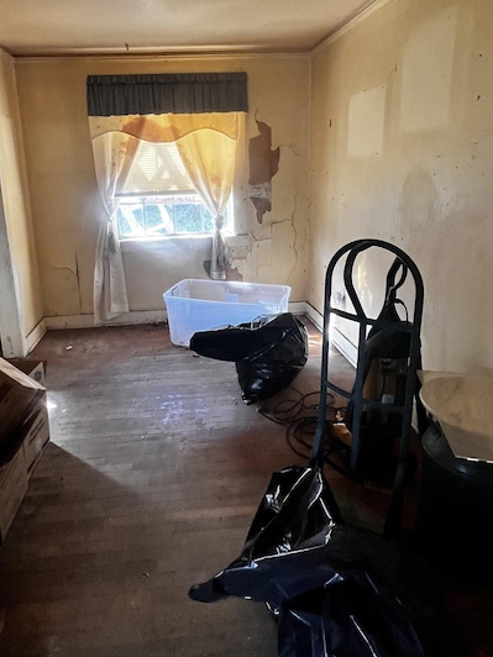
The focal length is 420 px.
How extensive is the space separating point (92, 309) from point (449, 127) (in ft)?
10.4

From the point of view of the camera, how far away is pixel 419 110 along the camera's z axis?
82.7 inches

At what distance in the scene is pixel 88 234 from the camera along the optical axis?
11.8 feet

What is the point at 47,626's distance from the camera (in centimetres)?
146

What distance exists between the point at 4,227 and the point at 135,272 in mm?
1238

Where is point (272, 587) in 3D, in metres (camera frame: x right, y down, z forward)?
(0.05, 0.63, 1.20)

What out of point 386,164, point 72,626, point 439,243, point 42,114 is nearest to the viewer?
point 72,626

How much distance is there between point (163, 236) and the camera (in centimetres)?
375

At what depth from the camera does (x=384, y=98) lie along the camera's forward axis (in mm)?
2403

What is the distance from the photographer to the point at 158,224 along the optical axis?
3.71 meters

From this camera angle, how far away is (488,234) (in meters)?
1.81

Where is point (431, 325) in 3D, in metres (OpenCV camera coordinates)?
(0.93, -0.05, 2.26)

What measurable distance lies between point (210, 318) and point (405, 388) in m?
1.86

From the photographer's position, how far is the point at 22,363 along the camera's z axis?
2.43 metres

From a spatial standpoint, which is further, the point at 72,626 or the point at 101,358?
the point at 101,358

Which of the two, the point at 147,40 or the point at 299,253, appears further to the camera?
the point at 299,253

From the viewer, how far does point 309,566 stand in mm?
1170

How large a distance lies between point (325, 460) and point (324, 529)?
0.90 m

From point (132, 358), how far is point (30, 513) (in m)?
1.55

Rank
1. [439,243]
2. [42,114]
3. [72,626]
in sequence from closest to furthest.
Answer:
[72,626] → [439,243] → [42,114]

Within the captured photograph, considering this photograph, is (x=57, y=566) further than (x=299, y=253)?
No

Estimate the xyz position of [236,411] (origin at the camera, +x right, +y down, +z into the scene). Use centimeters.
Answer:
(-8, 47, 263)

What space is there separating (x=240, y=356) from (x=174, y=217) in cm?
173
